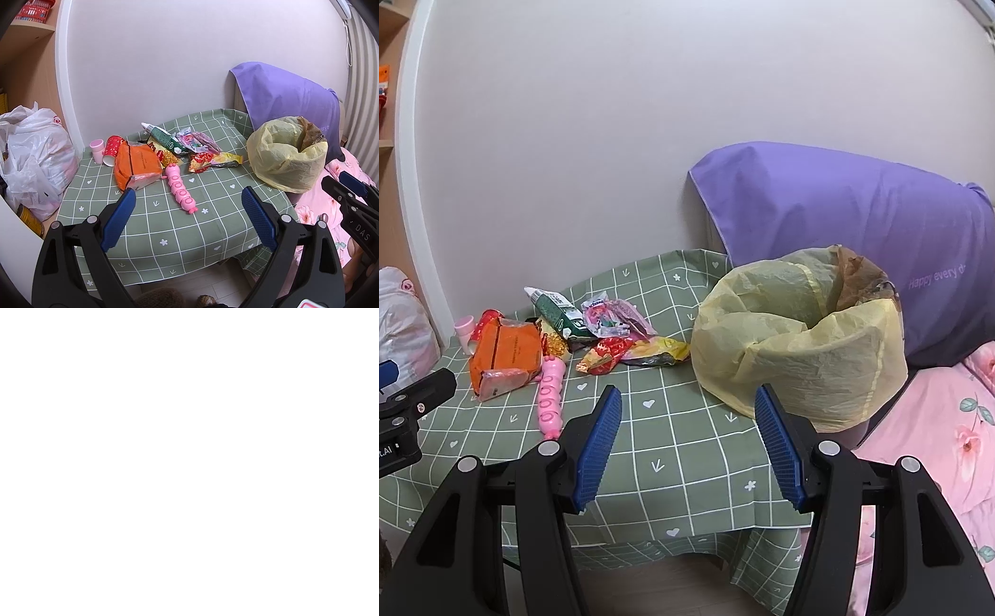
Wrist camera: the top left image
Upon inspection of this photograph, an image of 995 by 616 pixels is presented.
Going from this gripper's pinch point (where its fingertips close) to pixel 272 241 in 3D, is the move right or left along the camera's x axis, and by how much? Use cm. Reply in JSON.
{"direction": "right", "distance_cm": 4.5}

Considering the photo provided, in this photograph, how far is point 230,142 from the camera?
46.2 centimetres

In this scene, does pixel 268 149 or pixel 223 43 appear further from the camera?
pixel 223 43

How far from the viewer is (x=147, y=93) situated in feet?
1.482

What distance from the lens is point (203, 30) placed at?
0.369m

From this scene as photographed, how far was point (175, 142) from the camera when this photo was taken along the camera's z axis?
412mm

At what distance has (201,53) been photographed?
1.375 feet

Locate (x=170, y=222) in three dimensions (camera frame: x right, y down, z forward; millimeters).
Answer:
(-34, 142, 272)

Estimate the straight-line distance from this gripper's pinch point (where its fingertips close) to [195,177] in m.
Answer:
0.256

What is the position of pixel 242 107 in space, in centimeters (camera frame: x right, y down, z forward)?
(20.8, -16.9, 50.9)

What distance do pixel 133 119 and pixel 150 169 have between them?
22.3cm

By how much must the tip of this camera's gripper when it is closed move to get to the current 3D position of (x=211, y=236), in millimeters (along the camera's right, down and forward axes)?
(46, 127, 116)

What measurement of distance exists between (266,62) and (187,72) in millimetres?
370

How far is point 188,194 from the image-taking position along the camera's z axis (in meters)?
0.310

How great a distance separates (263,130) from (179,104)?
0.300 meters

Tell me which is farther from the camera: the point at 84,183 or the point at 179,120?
the point at 179,120

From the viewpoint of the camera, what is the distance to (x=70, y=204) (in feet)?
0.876

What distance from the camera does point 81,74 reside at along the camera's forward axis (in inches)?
13.13

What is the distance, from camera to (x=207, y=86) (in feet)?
1.624

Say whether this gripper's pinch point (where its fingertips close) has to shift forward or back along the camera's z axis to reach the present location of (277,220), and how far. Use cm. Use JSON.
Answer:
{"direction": "back", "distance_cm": 6.4}

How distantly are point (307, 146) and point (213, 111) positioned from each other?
360 mm

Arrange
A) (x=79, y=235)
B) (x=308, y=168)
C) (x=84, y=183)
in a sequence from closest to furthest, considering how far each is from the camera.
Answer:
(x=79, y=235)
(x=308, y=168)
(x=84, y=183)

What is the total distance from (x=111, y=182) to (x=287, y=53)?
0.921 metres

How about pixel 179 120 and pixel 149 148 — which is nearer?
pixel 149 148

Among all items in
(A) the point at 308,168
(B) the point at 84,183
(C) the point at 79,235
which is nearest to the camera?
(C) the point at 79,235

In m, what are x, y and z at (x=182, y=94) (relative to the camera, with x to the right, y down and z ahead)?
(-0.018, -0.203, 0.488)

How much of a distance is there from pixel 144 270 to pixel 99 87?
1.731ft
